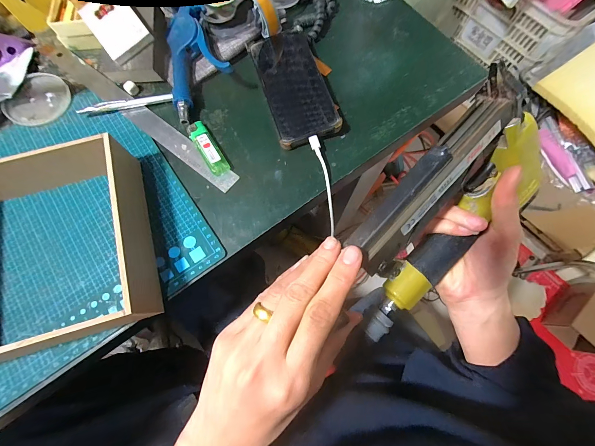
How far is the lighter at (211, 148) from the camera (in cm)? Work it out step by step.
Opposite edges: (192, 123), (223, 174)
True size ≈ 7.2 cm
Size in pixels = sqrt((223 - 192)^2 + (174 - 123)^2) = 60 px
Focal length ≈ 270 px
Distance = focal length * true size / size in pixels = 270 * 7.2 / 60 = 32.4 cm
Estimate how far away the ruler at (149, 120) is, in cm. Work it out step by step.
Opposite edges: (35, 34), (231, 187)
True size ≈ 31.6 cm
Size in pixels = sqrt((231 - 35)^2 + (187 - 34)^2) = 249 px
Distance = focal length * true size / size in pixels = 270 * 31.6 / 249 = 34.3 cm
